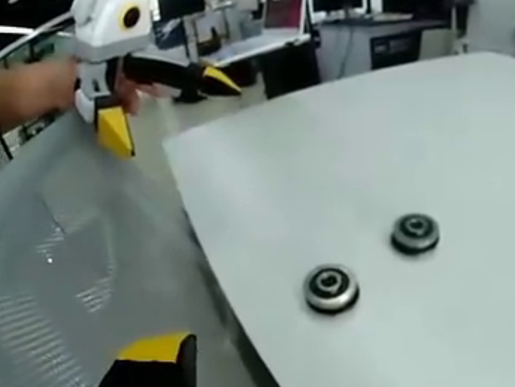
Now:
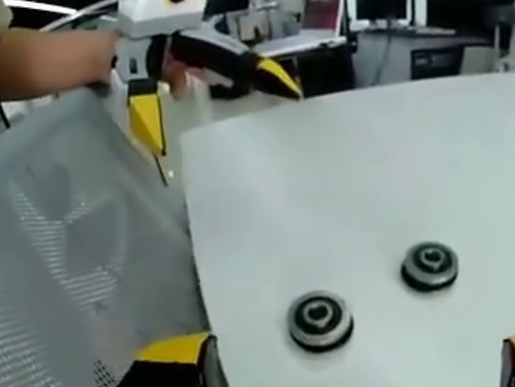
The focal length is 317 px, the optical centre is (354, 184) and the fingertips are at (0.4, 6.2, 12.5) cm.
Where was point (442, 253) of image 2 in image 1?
[424, 221]
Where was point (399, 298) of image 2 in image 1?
[390, 261]
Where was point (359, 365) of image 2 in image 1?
[368, 321]
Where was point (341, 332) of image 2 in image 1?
[349, 296]
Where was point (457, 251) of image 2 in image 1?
[437, 219]
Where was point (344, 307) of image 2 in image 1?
[350, 275]
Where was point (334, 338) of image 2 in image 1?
[345, 301]
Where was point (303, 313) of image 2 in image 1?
[317, 282]
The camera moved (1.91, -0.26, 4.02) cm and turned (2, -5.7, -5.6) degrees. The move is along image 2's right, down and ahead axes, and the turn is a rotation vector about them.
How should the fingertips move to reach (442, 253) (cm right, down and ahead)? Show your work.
Same point in image 1: (424, 221)
Lens distortion: too large to triangulate
Depth by eye ≈ 23.2 cm
Right of the camera ≈ 6.7 cm
Down from the camera ≈ 5.3 cm
Offset = (right, down, depth) − fingertips = (6.7, 5.3, 23.2) − (0.4, 6.2, 12.5) = (6.3, -0.9, 10.7) cm
Between the fingers? no
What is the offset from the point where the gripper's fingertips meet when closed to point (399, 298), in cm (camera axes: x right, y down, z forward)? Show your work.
Same point in image 1: (390, 261)
Lens distortion: too large to triangulate
Depth by eye ≈ 22.2 cm
Right of the camera ≈ 3.3 cm
Down from the camera ≈ 8.4 cm
Offset = (right, down, depth) − fingertips = (3.3, 8.4, 22.2) − (0.4, 6.2, 12.5) = (2.9, 2.2, 9.7) cm
Between the fingers? no
